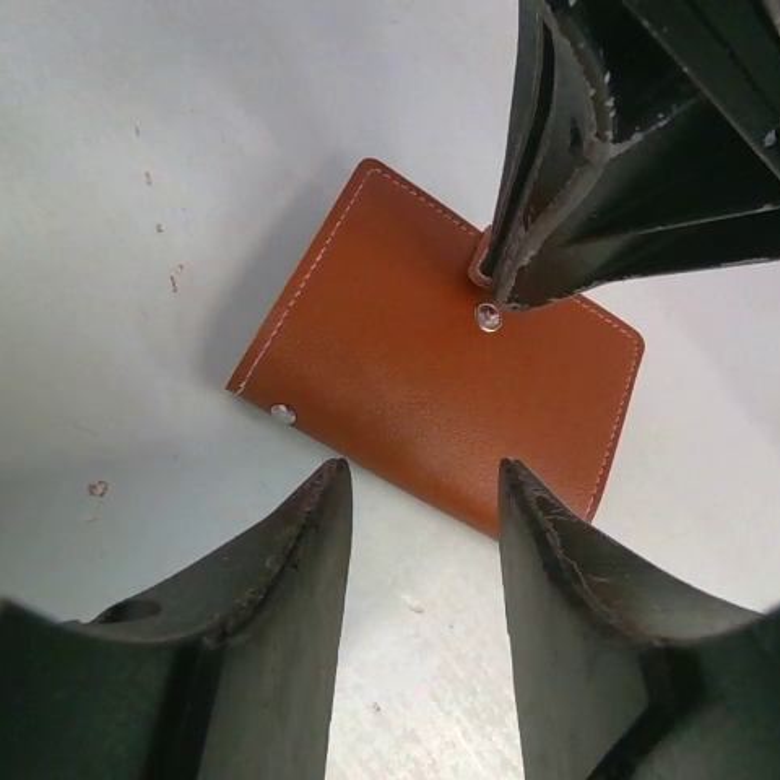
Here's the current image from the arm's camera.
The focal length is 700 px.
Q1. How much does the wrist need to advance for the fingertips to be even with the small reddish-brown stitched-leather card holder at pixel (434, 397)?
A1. Approximately 38 millimetres

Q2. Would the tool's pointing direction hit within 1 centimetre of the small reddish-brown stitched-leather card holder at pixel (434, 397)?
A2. No

